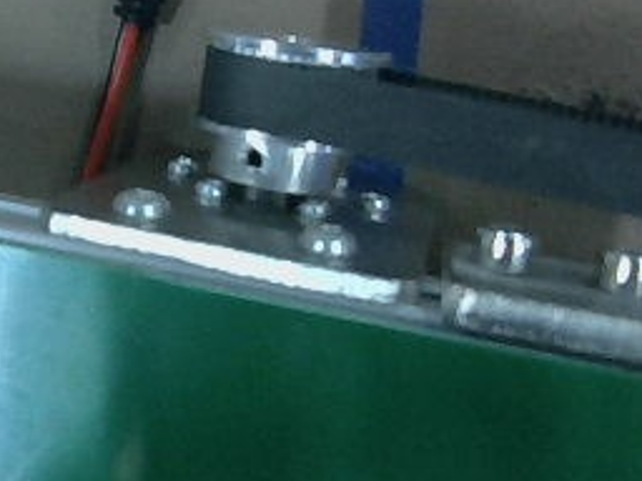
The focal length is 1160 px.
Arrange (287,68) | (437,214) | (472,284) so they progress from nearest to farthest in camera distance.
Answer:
(472,284) → (287,68) → (437,214)

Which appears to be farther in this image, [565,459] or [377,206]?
[377,206]

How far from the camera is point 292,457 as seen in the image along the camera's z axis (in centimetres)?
14.5

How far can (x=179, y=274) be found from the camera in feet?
0.466

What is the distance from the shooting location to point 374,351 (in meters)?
0.140

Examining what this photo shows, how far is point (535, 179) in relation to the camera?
0.150 m

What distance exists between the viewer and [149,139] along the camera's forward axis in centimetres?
21.0

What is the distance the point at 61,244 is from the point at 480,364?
53 millimetres

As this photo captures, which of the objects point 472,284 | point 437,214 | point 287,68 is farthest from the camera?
point 437,214

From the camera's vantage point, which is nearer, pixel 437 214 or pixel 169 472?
pixel 169 472

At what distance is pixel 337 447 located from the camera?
0.144 meters

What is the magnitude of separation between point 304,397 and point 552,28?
0.294 ft

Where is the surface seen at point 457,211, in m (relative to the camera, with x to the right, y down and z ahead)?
(0.023, -0.005, 0.205)

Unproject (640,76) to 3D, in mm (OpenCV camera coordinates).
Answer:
(52, -27, 202)

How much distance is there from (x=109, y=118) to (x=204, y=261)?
7.1 cm

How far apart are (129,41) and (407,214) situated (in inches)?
2.34

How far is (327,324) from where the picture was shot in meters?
0.139

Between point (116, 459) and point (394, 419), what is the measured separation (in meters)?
0.036

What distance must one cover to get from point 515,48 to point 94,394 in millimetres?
98

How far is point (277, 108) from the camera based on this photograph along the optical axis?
16.1cm

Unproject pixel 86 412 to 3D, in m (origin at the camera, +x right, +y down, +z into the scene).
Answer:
(-0.030, 0.022, 0.146)

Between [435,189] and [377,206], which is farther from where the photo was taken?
[435,189]

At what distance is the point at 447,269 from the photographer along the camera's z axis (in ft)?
0.475
